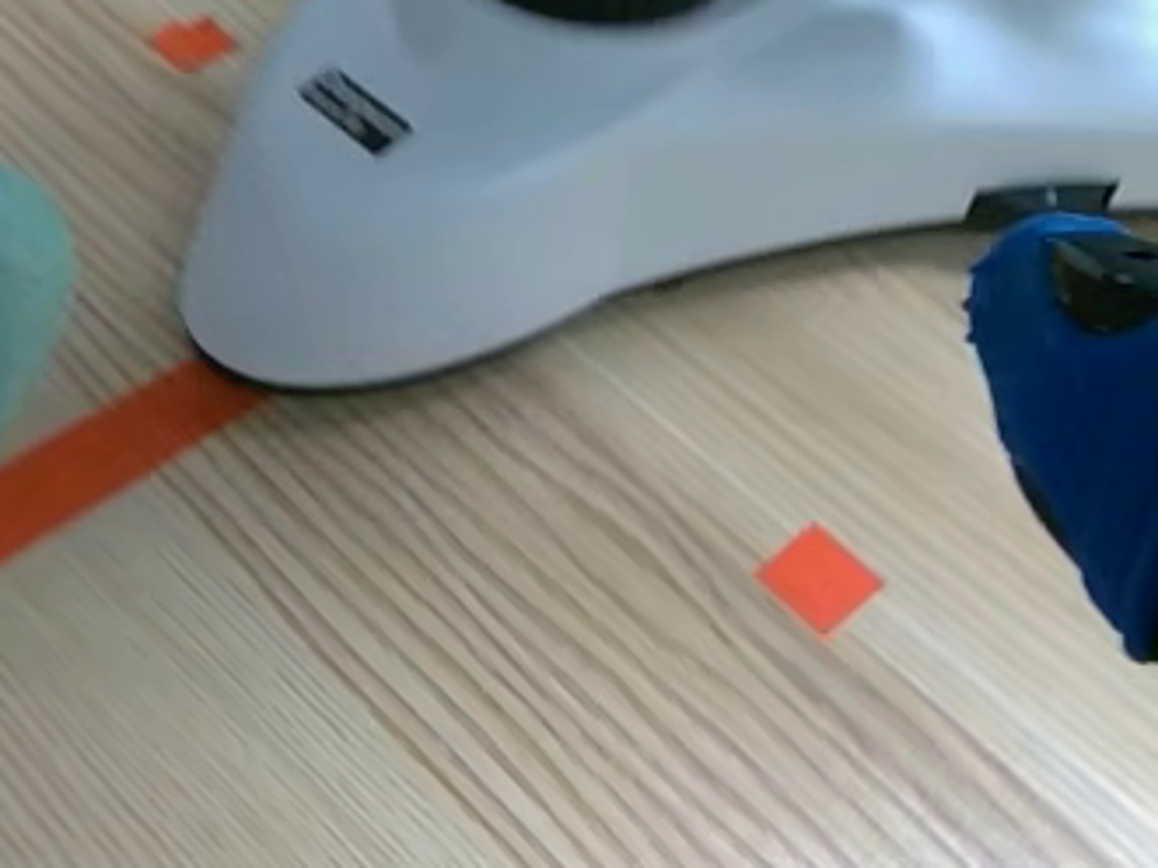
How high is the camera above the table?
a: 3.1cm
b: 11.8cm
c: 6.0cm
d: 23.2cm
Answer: d: 23.2cm
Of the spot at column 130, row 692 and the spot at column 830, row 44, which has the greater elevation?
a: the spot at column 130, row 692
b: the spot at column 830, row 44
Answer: b: the spot at column 830, row 44
